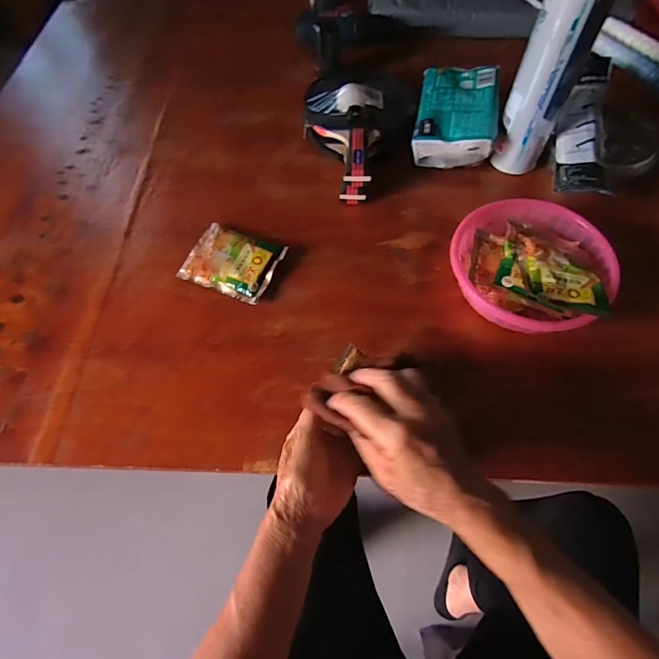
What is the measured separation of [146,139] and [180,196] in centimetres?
14.8

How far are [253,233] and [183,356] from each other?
0.582 feet

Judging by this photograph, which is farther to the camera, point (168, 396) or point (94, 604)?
point (94, 604)

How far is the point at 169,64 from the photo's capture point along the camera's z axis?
728 mm

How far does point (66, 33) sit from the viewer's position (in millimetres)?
802

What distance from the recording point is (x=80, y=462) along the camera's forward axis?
0.425 m

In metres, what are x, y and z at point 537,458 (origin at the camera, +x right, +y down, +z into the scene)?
(0.199, 0.123, 0.405)

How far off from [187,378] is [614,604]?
1.335ft

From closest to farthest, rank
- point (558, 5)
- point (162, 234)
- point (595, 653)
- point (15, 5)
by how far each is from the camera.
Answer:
point (595, 653), point (558, 5), point (162, 234), point (15, 5)

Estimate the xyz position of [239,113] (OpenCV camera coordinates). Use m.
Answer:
(-0.139, -0.335, 0.660)

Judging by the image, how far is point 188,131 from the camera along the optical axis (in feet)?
2.138

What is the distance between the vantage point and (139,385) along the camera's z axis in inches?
18.09

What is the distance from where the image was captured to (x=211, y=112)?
666 mm

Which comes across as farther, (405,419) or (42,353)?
(42,353)

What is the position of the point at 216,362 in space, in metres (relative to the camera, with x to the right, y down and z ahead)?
(-0.125, 0.037, 0.468)

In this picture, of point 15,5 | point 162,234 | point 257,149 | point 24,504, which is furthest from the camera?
point 15,5

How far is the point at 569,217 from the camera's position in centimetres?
48.8

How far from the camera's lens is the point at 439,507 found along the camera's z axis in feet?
0.999

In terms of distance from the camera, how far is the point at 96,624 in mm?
1008

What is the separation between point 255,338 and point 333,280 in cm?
11.5

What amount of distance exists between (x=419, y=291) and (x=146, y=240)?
0.357 m

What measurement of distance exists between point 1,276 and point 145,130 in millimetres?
303
